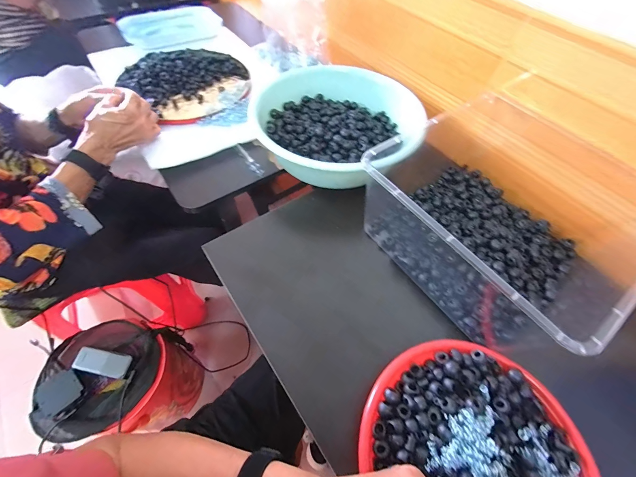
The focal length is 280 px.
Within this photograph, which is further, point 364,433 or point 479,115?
point 479,115

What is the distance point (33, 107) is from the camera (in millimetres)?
751

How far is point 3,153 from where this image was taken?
50.2 centimetres

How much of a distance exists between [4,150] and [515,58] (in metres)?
0.867

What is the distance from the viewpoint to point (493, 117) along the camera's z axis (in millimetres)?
480

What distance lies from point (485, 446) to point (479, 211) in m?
0.328

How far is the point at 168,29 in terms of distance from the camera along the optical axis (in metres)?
0.798

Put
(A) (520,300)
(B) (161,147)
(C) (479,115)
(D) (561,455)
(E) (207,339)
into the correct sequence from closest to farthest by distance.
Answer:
(A) (520,300) → (D) (561,455) → (C) (479,115) → (B) (161,147) → (E) (207,339)

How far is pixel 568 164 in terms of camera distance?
0.442m

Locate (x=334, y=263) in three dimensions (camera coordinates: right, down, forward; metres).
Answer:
(0.026, 0.040, 0.450)

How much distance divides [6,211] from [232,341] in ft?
2.532

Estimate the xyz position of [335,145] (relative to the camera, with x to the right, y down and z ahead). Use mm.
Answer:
(31, -166, 504)

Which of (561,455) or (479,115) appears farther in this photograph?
(479,115)

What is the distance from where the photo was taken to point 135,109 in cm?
48.7

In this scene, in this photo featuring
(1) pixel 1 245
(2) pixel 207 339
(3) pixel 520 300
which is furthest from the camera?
(2) pixel 207 339

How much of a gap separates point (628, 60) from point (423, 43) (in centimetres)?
34.0

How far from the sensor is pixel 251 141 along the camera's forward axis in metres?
0.575

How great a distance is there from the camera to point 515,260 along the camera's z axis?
0.401m

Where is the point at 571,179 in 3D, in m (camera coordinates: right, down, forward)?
(0.400, -0.094, 0.446)

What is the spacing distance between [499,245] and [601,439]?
19.05 inches

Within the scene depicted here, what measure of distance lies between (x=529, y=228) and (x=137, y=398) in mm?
872

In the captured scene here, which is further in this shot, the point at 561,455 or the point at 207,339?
the point at 207,339

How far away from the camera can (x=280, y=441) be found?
1.438ft
